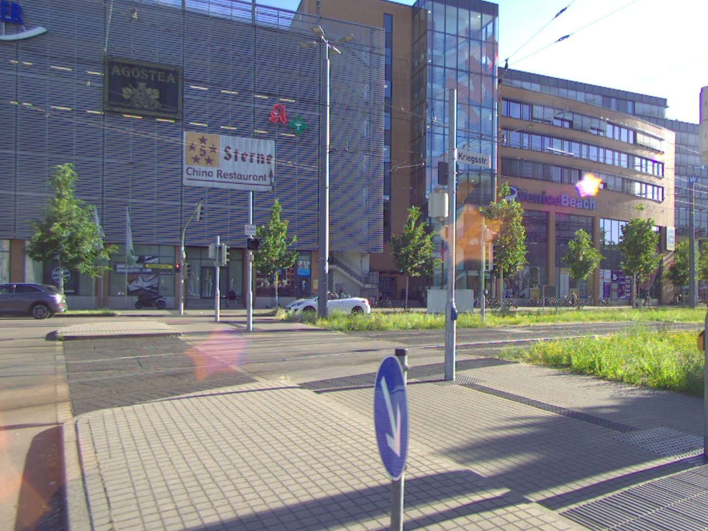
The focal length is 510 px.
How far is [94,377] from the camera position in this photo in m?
8.17

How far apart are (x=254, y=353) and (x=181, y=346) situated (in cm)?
233

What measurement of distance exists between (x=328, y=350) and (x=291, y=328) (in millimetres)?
5485

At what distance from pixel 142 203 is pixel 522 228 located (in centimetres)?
2736

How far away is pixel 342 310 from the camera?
74.2 feet

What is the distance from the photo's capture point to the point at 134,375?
8245 mm

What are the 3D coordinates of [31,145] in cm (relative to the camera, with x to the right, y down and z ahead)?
(-2229, -799, 3664)

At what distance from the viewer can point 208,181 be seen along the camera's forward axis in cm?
4030

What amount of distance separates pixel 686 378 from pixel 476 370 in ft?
10.2

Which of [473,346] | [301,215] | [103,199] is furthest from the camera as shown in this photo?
[301,215]

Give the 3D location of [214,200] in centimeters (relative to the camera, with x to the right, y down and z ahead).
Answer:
(-1078, -482, 4046)

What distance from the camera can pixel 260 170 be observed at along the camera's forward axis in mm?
41624

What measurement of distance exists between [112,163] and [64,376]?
33.9 metres

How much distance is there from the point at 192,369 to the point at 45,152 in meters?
35.2

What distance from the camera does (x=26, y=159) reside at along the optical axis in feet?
120

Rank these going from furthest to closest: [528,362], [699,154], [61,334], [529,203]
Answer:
[529,203]
[61,334]
[528,362]
[699,154]

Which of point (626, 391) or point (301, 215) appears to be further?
point (301, 215)

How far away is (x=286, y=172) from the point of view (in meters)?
42.4

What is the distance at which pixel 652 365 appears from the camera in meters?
7.67

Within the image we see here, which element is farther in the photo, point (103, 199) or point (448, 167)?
point (103, 199)

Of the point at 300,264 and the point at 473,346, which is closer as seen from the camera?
the point at 473,346

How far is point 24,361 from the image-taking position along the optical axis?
9630mm

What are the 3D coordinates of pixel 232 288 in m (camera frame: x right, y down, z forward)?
(-9.84, 1.86, 42.28)
